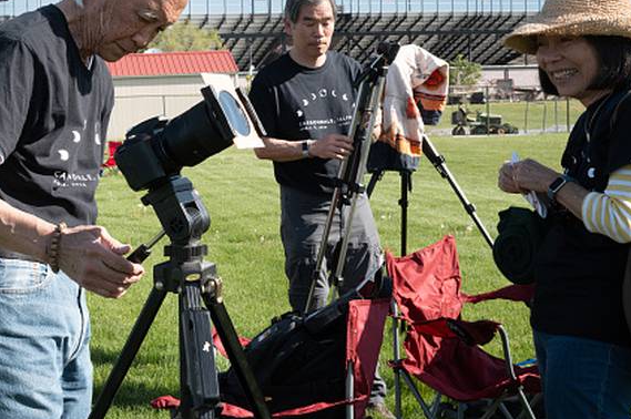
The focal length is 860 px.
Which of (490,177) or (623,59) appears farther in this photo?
(490,177)

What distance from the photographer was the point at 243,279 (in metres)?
8.32

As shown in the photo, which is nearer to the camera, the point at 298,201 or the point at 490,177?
the point at 298,201

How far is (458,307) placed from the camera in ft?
13.7

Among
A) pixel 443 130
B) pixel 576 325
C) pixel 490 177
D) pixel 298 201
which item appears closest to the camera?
pixel 576 325

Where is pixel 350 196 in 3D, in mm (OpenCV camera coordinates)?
(186, -68, 4569)

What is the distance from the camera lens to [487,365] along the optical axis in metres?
4.01

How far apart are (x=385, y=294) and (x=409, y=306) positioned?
0.42 feet

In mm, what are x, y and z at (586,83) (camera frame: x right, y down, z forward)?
(871, -406, 2814)

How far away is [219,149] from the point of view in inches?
82.0

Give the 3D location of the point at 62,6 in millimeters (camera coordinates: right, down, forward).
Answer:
(-680, -547, 2291)

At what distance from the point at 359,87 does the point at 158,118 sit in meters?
2.42

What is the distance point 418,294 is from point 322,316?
21.9 inches

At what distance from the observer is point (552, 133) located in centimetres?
3227

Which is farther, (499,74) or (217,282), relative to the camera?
(499,74)

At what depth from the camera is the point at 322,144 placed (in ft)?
14.9

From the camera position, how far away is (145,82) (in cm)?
4352

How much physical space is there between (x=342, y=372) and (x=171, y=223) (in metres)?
1.66

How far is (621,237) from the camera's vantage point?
8.31 ft

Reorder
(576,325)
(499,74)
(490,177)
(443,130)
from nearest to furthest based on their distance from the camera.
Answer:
1. (576,325)
2. (490,177)
3. (443,130)
4. (499,74)

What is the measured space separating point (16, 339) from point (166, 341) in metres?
4.17

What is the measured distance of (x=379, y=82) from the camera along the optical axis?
4.41 m

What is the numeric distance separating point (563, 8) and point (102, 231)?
1.74 meters
